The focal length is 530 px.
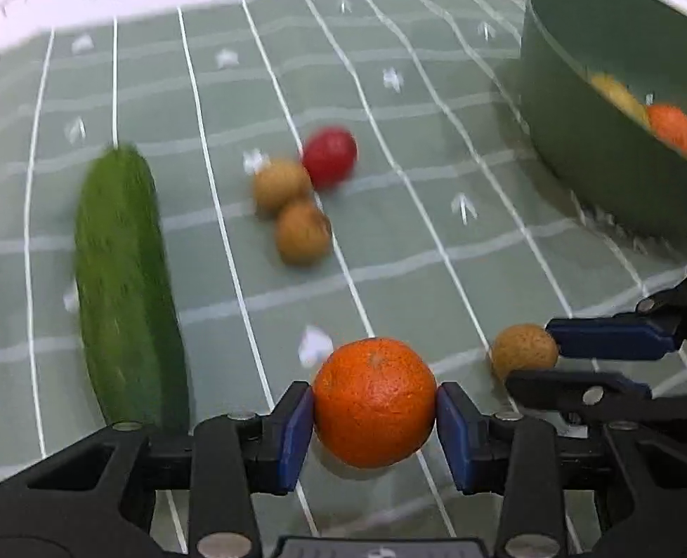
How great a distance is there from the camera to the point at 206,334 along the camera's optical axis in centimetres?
21.0

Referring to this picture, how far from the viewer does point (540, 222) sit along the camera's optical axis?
0.26 meters

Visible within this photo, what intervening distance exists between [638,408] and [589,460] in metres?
0.06

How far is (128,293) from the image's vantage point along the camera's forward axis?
0.18 metres

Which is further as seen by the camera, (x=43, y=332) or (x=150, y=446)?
(x=43, y=332)

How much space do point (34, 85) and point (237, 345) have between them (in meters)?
0.22

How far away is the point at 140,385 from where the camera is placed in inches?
6.43

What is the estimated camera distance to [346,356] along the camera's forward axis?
152mm

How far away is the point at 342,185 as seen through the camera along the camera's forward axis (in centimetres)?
25.6

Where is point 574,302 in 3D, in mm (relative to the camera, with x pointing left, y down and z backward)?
(-111, 11, -234)

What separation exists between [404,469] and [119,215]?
149 mm

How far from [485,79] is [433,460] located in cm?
24.4

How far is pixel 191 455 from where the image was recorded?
93mm

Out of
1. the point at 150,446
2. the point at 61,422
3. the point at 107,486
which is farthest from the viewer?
the point at 61,422

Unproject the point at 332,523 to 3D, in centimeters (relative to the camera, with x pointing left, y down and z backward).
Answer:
(0.5, 8.9, -17.6)

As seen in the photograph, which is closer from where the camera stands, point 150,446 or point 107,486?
point 107,486

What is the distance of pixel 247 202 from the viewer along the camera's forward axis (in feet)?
0.80
